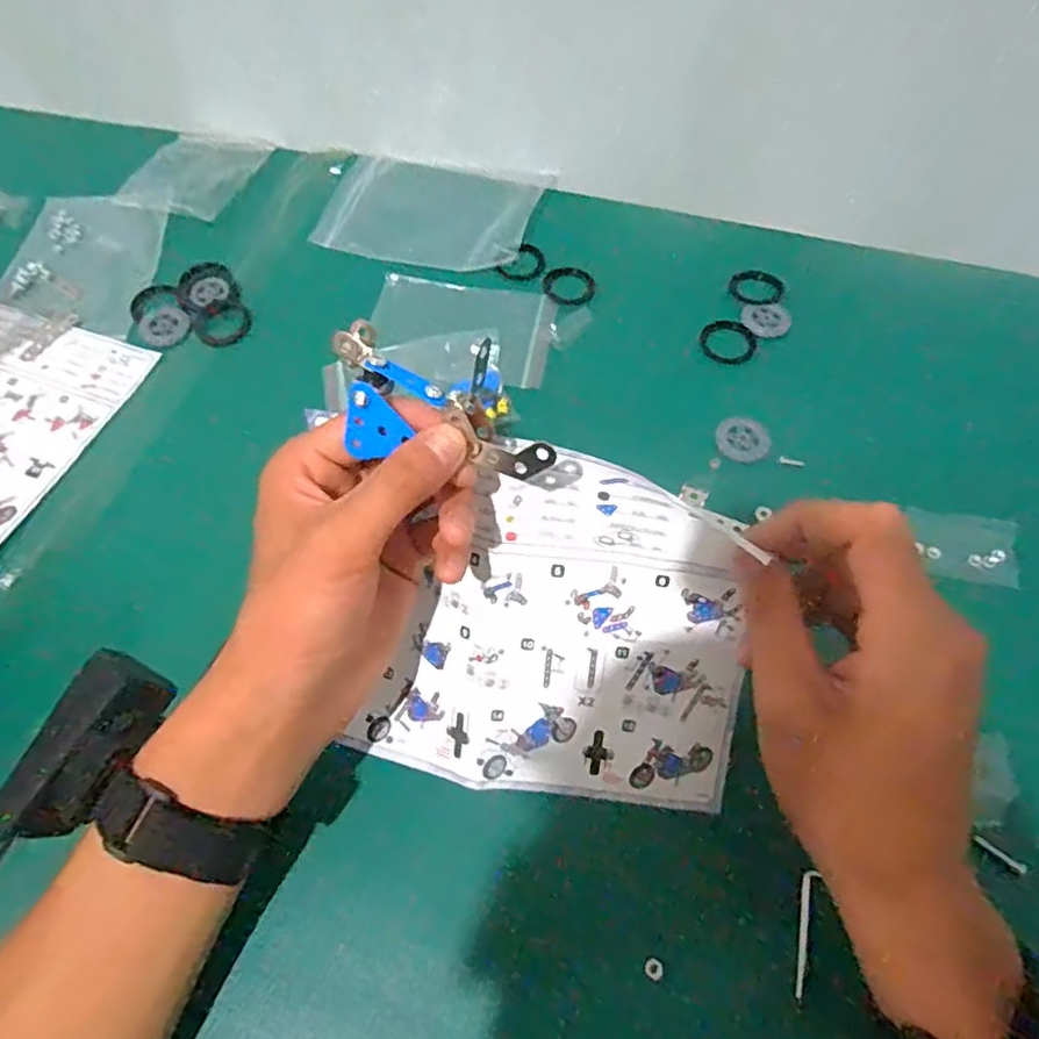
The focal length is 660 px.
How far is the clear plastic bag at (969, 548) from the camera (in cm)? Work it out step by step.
Edges: (906, 510), (1018, 586)
Physical span ≈ 7.7 cm
Span in the image = √((1018 - 906)² + (586 - 510)²) = 135 px
Distance from the camera = focal length · physical span / span in the image = 660 · 7.7 / 135 = 37.6 cm
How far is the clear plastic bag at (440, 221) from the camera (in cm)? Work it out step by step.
Edges: (327, 202), (524, 233)
Physical span ≈ 16.0 cm
Span in the image = √((524 - 327)² + (233 - 202)²) = 199 px
Distance from the camera = focal length · physical span / span in the image = 660 · 16.0 / 199 = 53.1 cm
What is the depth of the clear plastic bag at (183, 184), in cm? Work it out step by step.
Edges: (114, 197), (272, 149)
Physical span ≈ 13.9 cm
Span in the image = √((272 - 114)² + (197 - 149)²) = 165 px
Distance from the camera = focal length · physical span / span in the image = 660 · 13.9 / 165 = 55.6 cm
